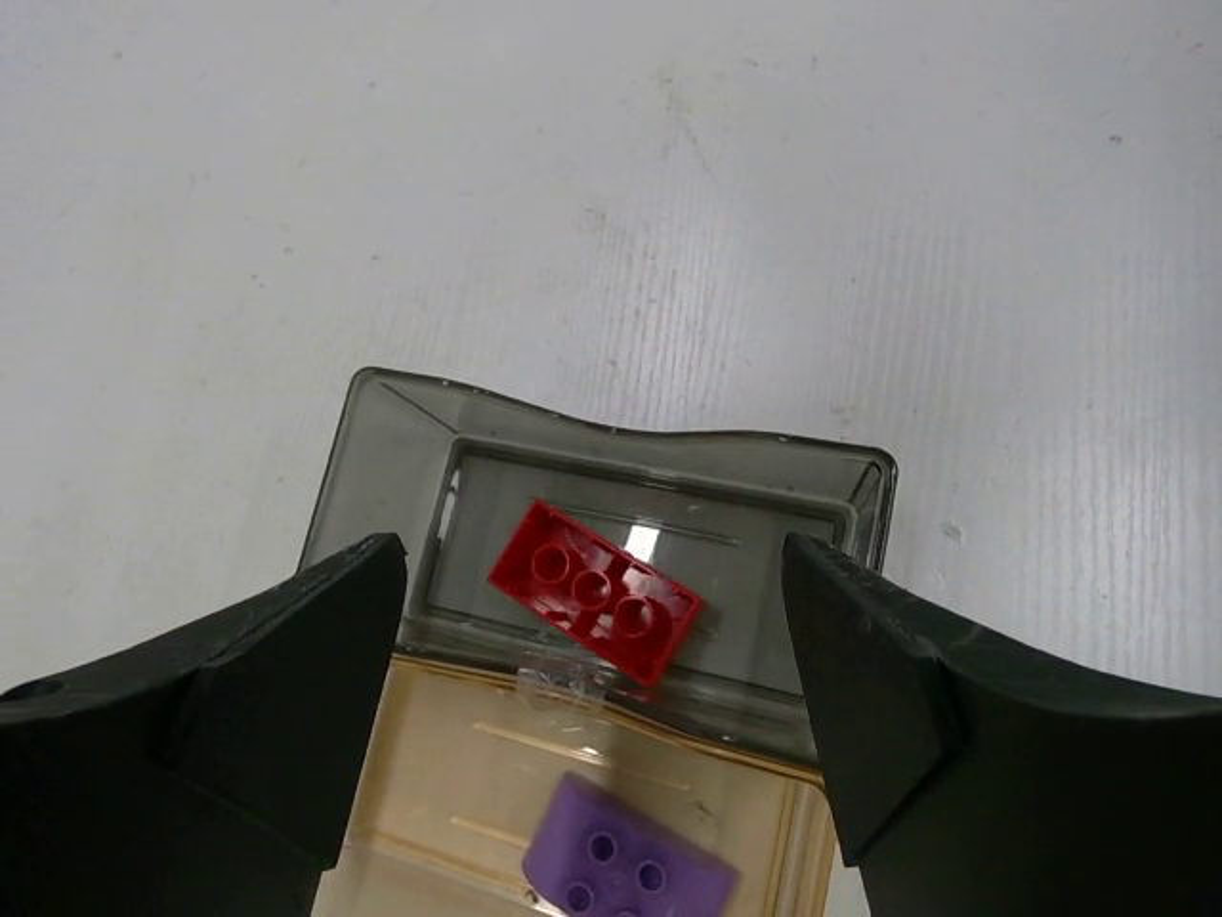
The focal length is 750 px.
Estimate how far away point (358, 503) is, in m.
0.239
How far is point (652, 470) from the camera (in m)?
0.266
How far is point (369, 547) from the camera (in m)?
0.136
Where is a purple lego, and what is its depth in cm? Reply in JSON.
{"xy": [600, 858], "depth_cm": 22.2}
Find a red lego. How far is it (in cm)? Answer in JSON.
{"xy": [617, 606], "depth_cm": 23.8}
